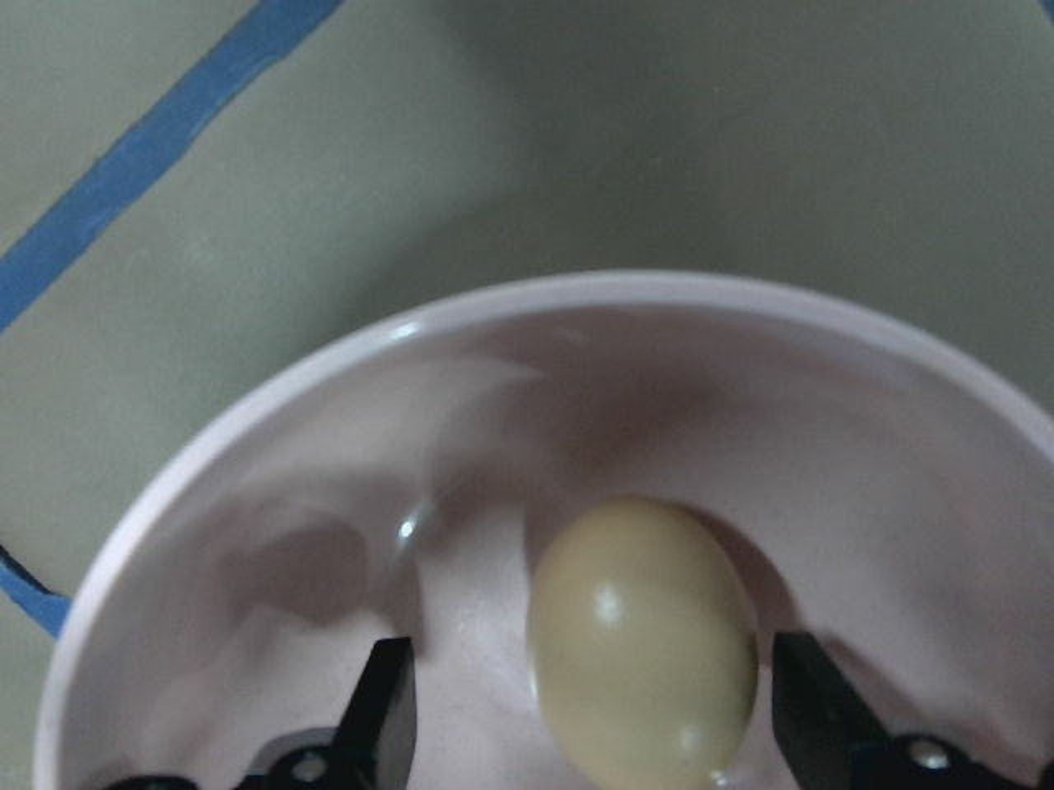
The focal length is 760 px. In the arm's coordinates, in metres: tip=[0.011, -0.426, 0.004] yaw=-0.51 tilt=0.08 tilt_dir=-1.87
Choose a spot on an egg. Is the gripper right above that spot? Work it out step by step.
Egg: pixel (643, 645)
Where the gripper would land: (590, 671)
Offset right in the image: about 0.006 m
Offset up in the image: about 0.020 m
Image right, in the arm's axes = (cos(yaw), sin(yaw)) = (cos(-0.51), sin(-0.51)) = (0.873, -0.488)
Image up, in the arm's axes = (-sin(yaw), cos(yaw)) = (0.488, 0.873)
Move = offset right * image right + offset up * image up = 0.006 * (0.873, -0.488) + 0.020 * (0.488, 0.873) = (0.015, 0.015) m
New position = tip + move = (0.011, -0.426) + (0.015, 0.015) = (0.026, -0.411) m
Distance to move = sqrt(0.015^2 + 0.015^2) = 0.021 m
Lined up (within 0.02 m)? 0.021 >= 0.02, so no
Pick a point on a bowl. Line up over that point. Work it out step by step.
Bowl: pixel (386, 492)
Where the gripper would land: (590, 671)
Offset right in the image: about -0.041 m
Offset up in the image: about 0.040 m
Image right, in the arm's axes = (cos(yaw), sin(yaw)) = (cos(-0.51), sin(-0.51)) = (0.873, -0.488)
Image up, in the arm's axes = (-sin(yaw), cos(yaw)) = (0.488, 0.873)
Move = offset right * image right + offset up * image up = -0.041 * (0.873, -0.488) + 0.040 * (0.488, 0.873) = (-0.016, 0.055) m
New position = tip + move = (0.011, -0.426) + (-0.016, 0.055) = (-0.005, -0.371) m
Distance to move = sqrt((-0.016)^2 + 0.055^2) = 0.057 m
Lined up before moving (within 0.02 m)? 0.057 >= 0.02, so no
